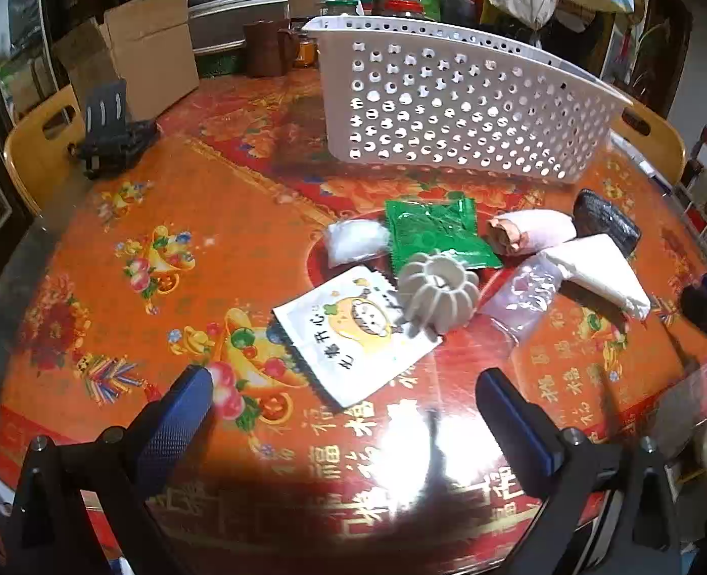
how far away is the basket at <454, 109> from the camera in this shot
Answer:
19.6 cm
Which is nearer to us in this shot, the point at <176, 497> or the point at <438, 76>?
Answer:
the point at <176, 497>
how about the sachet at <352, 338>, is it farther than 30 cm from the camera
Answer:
no
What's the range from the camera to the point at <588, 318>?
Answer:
17.5 cm
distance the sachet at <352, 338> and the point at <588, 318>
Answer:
16.9 cm
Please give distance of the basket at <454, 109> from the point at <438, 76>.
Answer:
3.1 cm
